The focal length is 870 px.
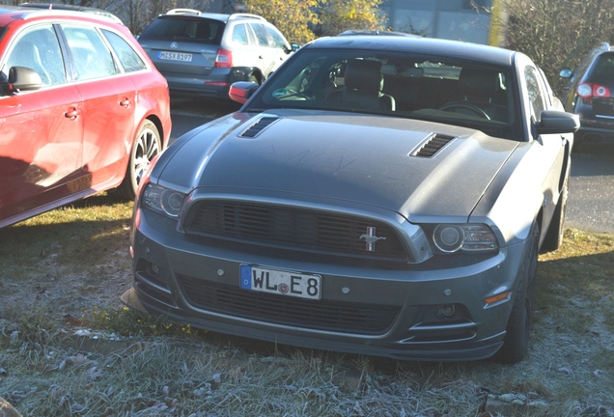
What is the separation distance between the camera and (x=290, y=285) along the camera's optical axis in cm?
405

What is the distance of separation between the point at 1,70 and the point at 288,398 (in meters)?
3.27

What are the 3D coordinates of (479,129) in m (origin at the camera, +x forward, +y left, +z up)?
(5.38, -1.07, 0.49)

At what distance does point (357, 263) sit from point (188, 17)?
10945 millimetres

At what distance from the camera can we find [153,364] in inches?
162

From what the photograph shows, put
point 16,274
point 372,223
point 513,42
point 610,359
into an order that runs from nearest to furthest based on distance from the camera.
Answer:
point 372,223
point 610,359
point 16,274
point 513,42

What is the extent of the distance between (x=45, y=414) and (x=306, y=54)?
3332mm

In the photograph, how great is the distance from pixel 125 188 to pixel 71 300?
8.16 feet

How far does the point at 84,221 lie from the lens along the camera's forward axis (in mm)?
7074

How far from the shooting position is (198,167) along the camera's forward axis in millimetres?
4422

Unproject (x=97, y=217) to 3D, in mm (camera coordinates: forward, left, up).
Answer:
(7203, 1731, -76)

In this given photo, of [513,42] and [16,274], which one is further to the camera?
[513,42]

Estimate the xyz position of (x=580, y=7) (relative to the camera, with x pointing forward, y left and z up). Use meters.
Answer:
(18.53, -5.83, 4.29)

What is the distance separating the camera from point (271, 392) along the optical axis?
394 centimetres

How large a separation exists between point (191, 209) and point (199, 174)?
22cm

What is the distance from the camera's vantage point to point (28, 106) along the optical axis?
5891 millimetres

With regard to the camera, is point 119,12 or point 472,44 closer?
point 472,44

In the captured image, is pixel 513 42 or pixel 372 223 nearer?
pixel 372 223

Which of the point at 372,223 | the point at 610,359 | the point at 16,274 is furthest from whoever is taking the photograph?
the point at 16,274

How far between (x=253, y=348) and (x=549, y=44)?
1585 centimetres

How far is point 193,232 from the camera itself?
14.0 ft

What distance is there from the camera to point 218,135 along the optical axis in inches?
191

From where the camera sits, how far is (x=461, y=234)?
4.03 metres
